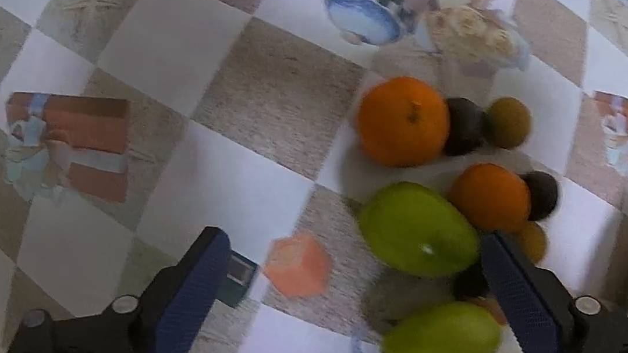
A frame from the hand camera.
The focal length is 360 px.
After the wrist spins the camera half a turn around its viewing axis, where would the dark round fruit located at (x=543, y=188) be relative to the large orange located at (x=404, y=124): right or left?
A) left
B) right
A
When handing tools across in bottom-to-top image order, which of the green mango located at (x=446, y=342) or the large orange located at (x=404, y=124) passes over last?
A) the large orange
B) the green mango
A
Looking at this photo directly, which side of the picture is the green mango located at (x=446, y=342) on, left or right?
A) left
B) right
B
Drawing a vertical divider line midway between the dark round fruit located at (x=543, y=188) and the large orange located at (x=404, y=124), which side of it is the dark round fruit located at (x=543, y=188) on, right or left?
A) left
B) right
B
